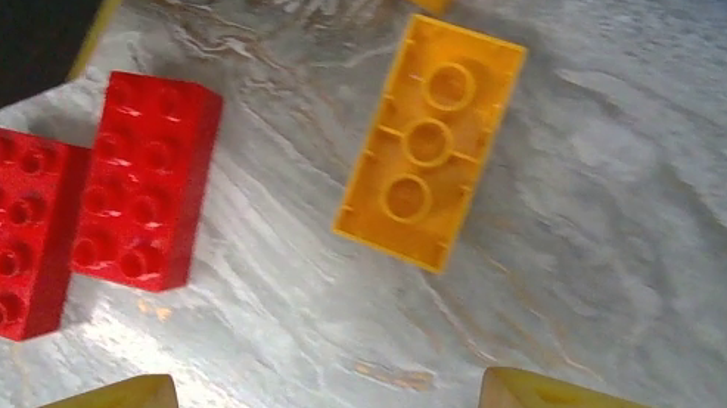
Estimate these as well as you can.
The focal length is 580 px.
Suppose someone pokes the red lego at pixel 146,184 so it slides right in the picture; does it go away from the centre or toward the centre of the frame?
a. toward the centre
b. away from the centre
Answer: a.
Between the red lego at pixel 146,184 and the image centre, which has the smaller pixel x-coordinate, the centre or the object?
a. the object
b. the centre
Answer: a.
